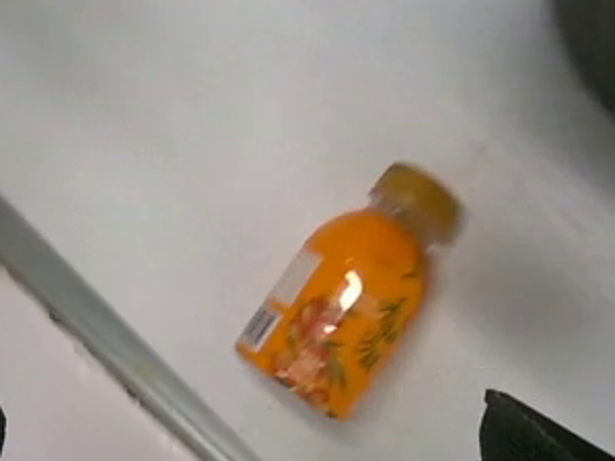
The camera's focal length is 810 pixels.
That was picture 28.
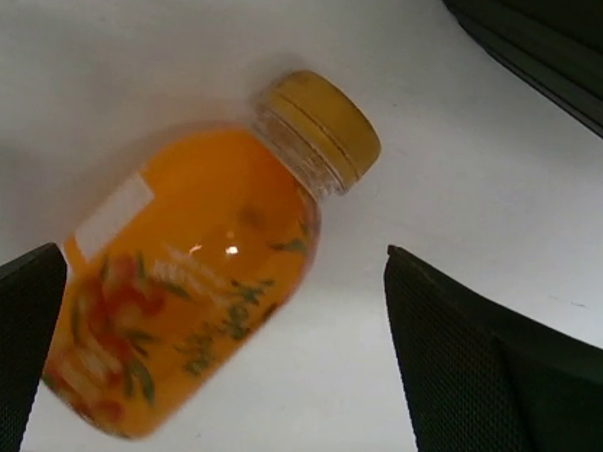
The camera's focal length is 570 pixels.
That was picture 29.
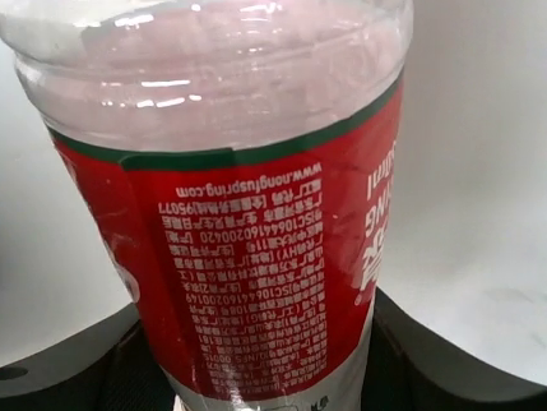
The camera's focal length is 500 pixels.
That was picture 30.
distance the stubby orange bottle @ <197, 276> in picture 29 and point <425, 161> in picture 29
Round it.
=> roughly 12cm
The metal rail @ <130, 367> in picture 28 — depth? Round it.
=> roughly 45cm
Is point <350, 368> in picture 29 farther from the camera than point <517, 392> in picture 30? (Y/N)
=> Y
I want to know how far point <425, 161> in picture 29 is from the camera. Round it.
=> roughly 23cm
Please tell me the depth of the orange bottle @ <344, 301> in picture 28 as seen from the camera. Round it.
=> roughly 35cm
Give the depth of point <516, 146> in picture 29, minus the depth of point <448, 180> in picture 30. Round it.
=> 5cm
